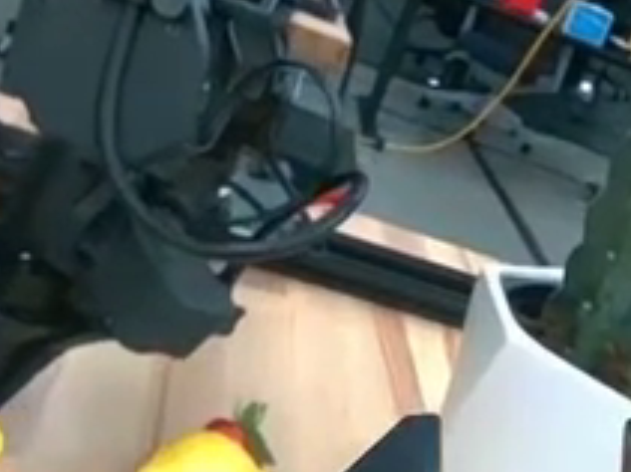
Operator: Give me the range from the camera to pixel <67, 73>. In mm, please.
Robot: 362mm
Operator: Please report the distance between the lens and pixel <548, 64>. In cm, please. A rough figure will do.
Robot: 454cm
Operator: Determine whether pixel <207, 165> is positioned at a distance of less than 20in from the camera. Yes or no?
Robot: Yes
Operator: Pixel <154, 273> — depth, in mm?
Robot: 387mm
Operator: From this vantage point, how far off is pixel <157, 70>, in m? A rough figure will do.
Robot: 0.35m
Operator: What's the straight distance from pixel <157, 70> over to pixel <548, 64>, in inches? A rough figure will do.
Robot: 174in
